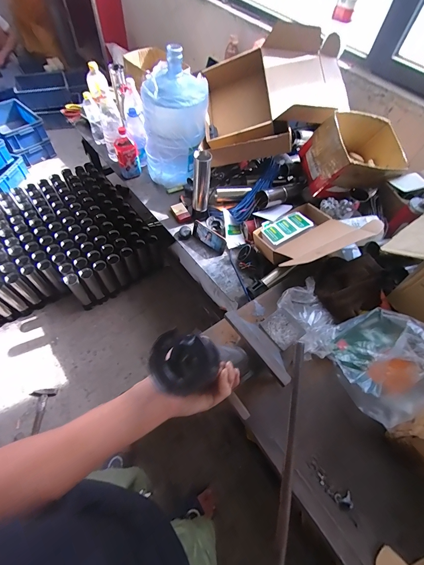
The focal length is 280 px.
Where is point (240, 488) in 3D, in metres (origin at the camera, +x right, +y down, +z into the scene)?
(0.124, 0.899, 1.206)

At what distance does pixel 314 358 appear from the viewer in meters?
0.79

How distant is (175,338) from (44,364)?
4.874 feet

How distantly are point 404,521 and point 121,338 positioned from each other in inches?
56.16

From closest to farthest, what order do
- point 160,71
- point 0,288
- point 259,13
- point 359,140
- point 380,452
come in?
point 380,452
point 160,71
point 359,140
point 0,288
point 259,13

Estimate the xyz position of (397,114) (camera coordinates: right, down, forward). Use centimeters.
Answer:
(85.4, -77.3, 127.0)

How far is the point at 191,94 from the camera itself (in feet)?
3.52

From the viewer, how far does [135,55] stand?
1.73 m

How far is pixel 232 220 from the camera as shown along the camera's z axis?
1171 mm

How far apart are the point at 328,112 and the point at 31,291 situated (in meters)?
1.69

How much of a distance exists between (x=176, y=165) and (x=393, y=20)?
112.7 centimetres

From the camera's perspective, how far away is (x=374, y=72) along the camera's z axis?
1317 millimetres

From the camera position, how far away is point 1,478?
0.30 m

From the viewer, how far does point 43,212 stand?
5.402ft

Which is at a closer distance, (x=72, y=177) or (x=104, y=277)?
(x=104, y=277)

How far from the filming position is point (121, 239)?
156.3 cm

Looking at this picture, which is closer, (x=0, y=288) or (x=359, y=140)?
(x=359, y=140)

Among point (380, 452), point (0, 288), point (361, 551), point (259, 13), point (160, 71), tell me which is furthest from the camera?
point (259, 13)

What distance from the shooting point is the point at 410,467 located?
2.188 feet

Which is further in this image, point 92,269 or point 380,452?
point 92,269

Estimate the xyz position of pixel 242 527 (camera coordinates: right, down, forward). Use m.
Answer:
(0.128, 1.017, 1.148)

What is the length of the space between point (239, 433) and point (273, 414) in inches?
27.27

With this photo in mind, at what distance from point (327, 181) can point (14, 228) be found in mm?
1632
